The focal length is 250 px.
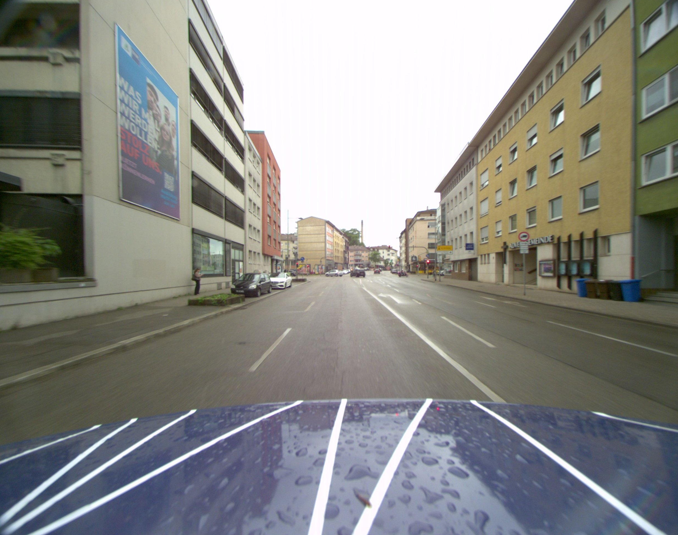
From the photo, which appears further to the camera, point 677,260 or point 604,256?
point 604,256

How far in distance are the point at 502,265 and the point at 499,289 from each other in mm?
4903

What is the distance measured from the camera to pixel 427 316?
8.57m

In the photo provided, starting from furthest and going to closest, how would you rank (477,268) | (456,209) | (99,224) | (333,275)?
(333,275)
(456,209)
(477,268)
(99,224)

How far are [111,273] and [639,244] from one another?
21.7m

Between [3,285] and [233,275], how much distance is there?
15885 millimetres

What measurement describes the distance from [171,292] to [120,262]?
3530mm

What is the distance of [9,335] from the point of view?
6503 mm

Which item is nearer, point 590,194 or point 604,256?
point 604,256

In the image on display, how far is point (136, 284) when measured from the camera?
35.6ft

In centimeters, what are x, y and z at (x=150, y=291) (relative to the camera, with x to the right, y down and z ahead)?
(-860, 113, 1170)

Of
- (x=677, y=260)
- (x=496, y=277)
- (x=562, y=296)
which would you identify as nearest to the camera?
(x=677, y=260)

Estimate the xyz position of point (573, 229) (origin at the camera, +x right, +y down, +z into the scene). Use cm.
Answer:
(1357, -217, 1432)

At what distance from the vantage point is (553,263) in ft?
51.3

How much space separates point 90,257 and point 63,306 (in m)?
1.86

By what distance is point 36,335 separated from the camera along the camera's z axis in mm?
6683

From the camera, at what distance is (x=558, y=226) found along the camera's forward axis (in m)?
15.4

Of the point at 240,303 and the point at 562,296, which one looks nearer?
the point at 240,303

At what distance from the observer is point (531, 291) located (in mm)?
17132

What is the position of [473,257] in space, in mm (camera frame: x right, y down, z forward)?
(15658, -1105, 28978)

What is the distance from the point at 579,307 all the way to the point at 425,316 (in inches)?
313

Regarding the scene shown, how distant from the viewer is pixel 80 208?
352 inches

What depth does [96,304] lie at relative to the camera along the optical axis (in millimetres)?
8965
